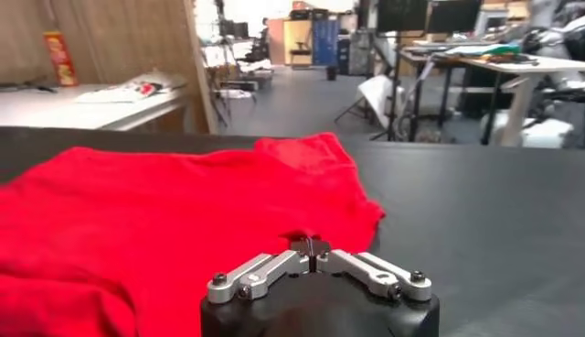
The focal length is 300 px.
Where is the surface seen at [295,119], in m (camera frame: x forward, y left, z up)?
(3.530, -0.016, 0.635)

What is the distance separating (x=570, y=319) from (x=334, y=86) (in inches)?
202.20

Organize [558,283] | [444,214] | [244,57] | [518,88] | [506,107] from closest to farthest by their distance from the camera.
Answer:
[558,283] < [444,214] < [518,88] < [506,107] < [244,57]

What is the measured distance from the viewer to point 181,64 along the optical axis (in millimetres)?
1374

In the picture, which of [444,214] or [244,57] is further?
[244,57]

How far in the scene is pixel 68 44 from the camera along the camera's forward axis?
135.5cm

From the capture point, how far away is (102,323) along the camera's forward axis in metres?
0.21

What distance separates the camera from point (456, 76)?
12.664ft

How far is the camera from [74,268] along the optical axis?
0.858 feet

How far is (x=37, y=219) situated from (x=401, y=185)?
1.435 feet

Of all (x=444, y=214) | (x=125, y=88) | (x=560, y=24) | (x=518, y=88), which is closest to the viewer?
(x=444, y=214)

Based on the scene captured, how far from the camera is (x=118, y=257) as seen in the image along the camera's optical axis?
0.28m

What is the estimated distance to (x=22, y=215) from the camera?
0.35m

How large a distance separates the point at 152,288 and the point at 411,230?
0.804 ft

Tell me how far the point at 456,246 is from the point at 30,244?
414mm

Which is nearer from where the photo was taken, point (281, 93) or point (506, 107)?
point (506, 107)

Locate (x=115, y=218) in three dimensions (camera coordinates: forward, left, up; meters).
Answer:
(0.341, 0.204, -0.051)

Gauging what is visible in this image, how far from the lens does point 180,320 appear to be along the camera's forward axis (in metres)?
0.22

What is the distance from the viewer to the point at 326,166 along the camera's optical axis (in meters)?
0.43

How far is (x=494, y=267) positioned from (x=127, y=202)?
39.7cm

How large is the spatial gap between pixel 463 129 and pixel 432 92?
4.116 feet

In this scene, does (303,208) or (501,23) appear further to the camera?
(501,23)

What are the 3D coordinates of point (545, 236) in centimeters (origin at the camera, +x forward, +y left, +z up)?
(28.5, -24.0, -6.0)
